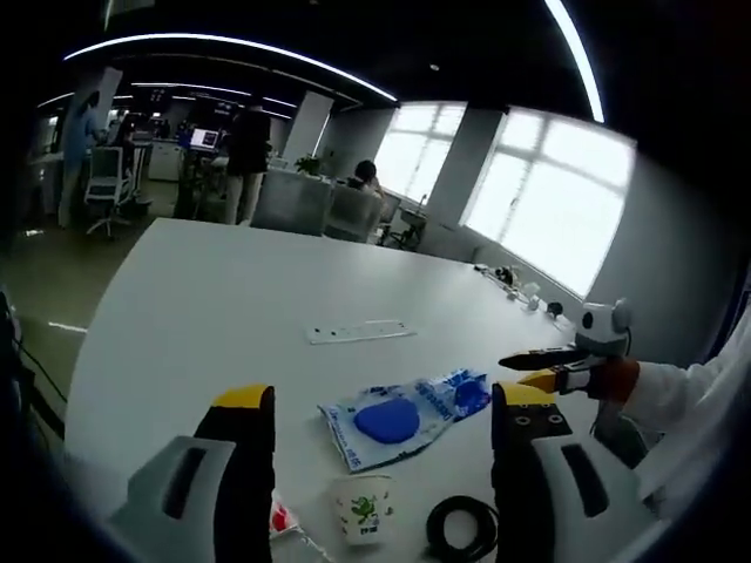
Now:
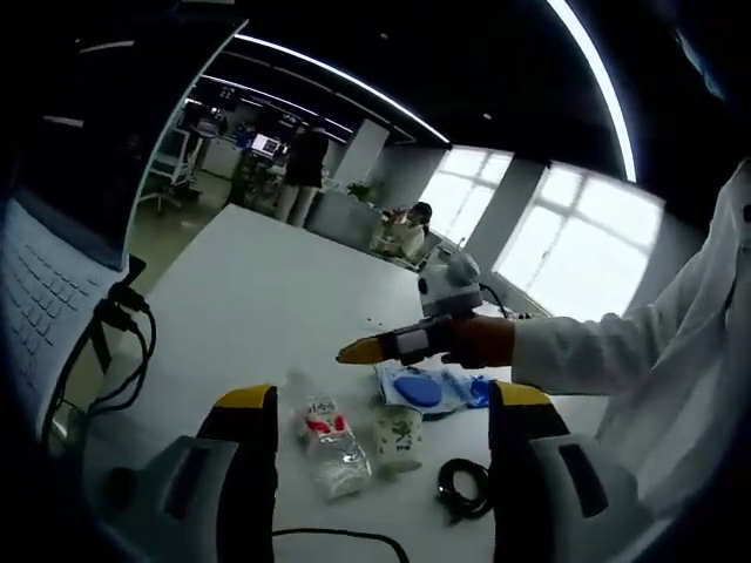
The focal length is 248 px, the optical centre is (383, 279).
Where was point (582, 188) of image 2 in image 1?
[545, 130]
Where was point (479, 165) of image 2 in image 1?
[431, 119]
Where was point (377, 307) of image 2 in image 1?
[327, 308]
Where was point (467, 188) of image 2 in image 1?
[422, 143]
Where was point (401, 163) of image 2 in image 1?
[350, 129]
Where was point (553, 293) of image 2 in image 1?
[529, 242]
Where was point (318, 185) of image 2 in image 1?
[264, 170]
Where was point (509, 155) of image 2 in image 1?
[463, 105]
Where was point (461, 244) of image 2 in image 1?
[423, 202]
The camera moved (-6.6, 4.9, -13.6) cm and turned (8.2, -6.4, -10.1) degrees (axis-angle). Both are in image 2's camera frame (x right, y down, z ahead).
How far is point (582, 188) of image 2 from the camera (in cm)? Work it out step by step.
Match in image 1: (545, 130)
Lens distortion: too large to triangulate
Estimated depth ≈ 211.2 cm
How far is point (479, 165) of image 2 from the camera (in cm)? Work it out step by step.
Match in image 1: (431, 119)
Lens distortion: too large to triangulate
Estimated depth ≈ 364.9 cm
